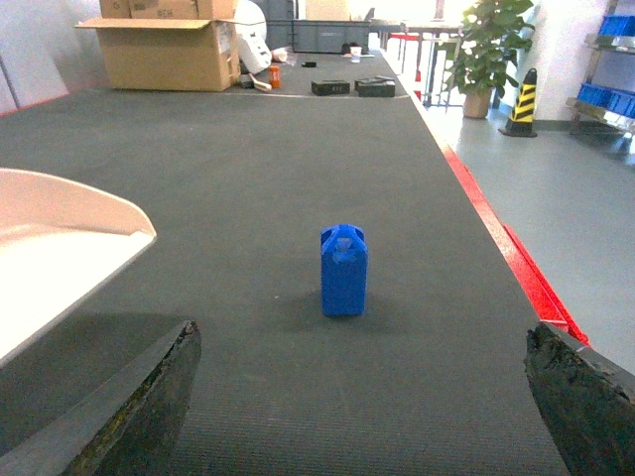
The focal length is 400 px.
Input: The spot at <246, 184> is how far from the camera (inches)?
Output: 29.7
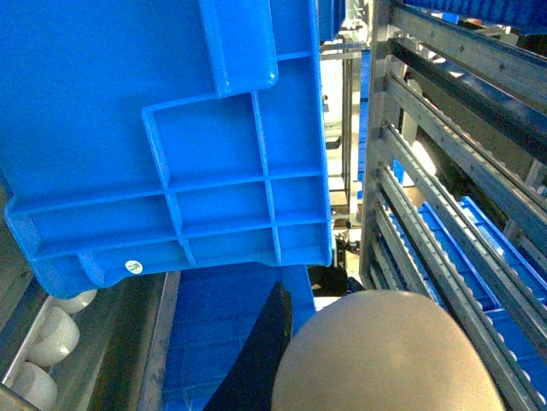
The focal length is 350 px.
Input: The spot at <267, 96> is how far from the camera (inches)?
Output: 6.3
